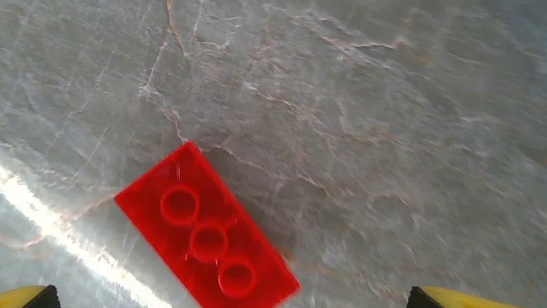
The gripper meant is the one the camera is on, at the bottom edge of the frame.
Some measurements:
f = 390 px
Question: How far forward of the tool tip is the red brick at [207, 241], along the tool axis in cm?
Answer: approx. 4.0 centimeters

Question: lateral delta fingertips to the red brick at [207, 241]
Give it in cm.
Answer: left 0.8 centimeters

